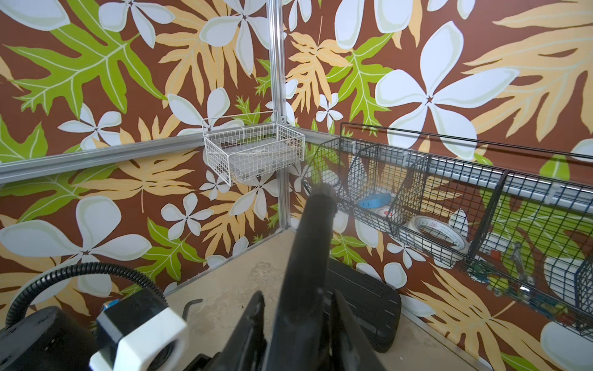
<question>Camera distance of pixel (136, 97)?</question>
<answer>About 487 millimetres.</answer>
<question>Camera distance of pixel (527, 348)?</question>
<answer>About 400 millimetres.</answer>
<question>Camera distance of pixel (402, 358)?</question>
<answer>About 462 millimetres.</answer>
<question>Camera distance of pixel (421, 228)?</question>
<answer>About 397 millimetres.</answer>
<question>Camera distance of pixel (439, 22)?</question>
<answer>About 363 millimetres.</answer>
